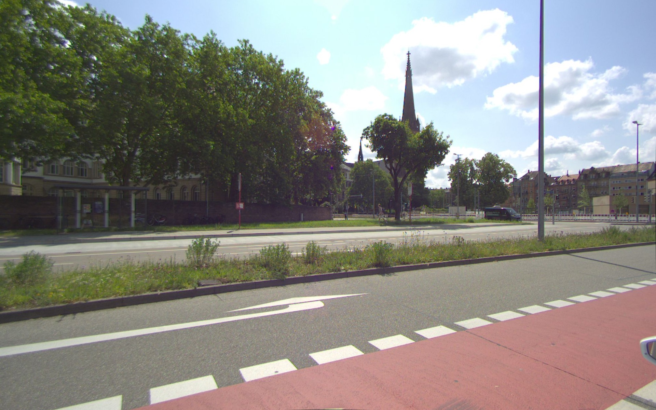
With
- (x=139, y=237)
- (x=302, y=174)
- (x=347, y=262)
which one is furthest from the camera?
(x=302, y=174)

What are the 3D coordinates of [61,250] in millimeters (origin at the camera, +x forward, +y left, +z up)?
(12545, 10031, -1549)

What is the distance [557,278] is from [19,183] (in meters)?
61.1

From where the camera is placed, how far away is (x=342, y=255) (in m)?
8.36

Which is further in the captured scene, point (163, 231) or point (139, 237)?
point (163, 231)

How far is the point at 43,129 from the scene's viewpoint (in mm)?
20495

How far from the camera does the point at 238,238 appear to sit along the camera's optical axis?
1732 cm

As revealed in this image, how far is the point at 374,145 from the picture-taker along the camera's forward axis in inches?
1406

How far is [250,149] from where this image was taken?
3155cm

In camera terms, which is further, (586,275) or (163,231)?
(163,231)

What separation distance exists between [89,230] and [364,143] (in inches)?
1019

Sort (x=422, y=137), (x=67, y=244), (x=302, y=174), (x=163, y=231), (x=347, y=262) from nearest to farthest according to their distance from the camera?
(x=347, y=262), (x=67, y=244), (x=163, y=231), (x=422, y=137), (x=302, y=174)

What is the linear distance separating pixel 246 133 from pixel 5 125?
809 inches

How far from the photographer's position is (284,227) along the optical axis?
21.8 meters

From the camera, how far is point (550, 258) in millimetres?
9797

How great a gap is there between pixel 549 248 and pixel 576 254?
2.46 ft

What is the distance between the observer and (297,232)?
20814 mm

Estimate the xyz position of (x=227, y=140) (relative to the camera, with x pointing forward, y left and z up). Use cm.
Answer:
(3135, 965, 599)

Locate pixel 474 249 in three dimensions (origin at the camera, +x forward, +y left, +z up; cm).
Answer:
(998, -428, -120)

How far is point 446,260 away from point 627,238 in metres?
11.3

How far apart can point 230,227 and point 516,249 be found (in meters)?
16.9

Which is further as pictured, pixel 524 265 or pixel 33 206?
pixel 33 206

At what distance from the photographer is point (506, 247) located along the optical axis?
10620 mm
